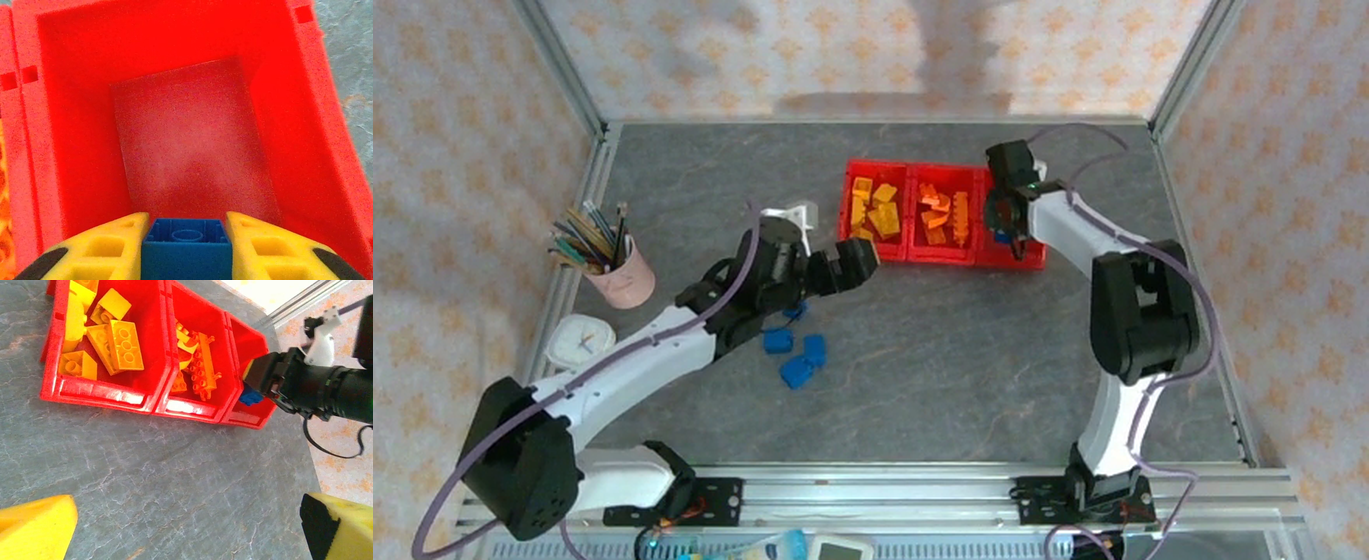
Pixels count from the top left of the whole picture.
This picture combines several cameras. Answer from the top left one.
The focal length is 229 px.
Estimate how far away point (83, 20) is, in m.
0.100
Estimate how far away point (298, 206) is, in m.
0.126
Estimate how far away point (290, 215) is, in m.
0.139
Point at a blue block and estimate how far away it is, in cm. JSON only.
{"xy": [186, 249], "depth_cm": 7.2}
